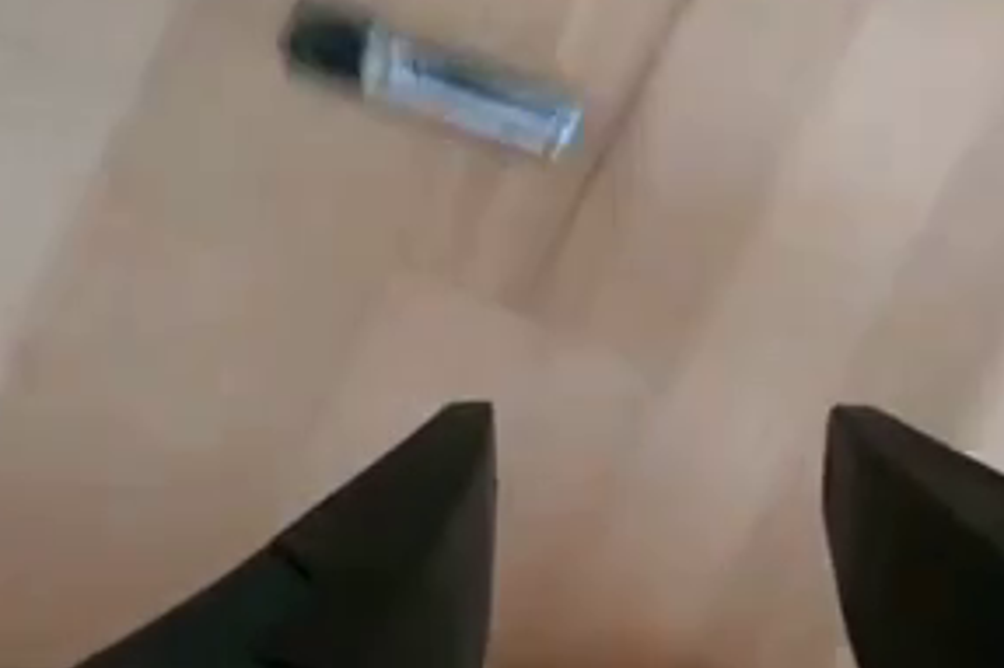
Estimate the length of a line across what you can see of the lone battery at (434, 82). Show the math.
True size ≈ 4.2 cm
Edges: (287, 27), (579, 136)
Size in the image = √((579 - 287)² + (136 - 27)²) = 312 px
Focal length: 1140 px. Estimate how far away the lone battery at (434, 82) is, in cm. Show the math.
Distance from the camera = focal length · true size / size in the image = 1140 · 4.2 / 312 = 15.3 cm
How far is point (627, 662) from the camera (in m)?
0.17
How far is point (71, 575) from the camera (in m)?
0.16
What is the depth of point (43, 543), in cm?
15.9
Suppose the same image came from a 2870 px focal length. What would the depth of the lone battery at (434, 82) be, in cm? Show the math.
Distance from the camera = focal length · true size / size in the image = 2870 · 4.2 / 312 = 38.6 cm
